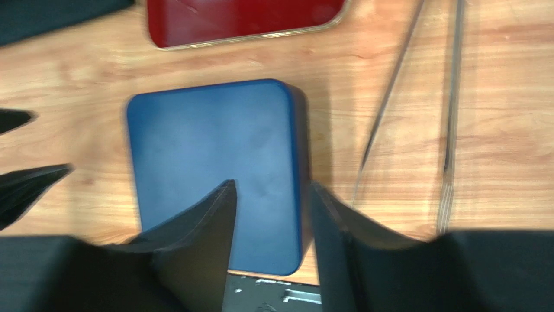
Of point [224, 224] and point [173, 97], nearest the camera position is point [224, 224].
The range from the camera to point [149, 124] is 28.9 cm.
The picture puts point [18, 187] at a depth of 27.4 cm.
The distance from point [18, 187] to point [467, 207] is 43.8 cm.
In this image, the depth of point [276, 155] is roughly 24.7 cm.
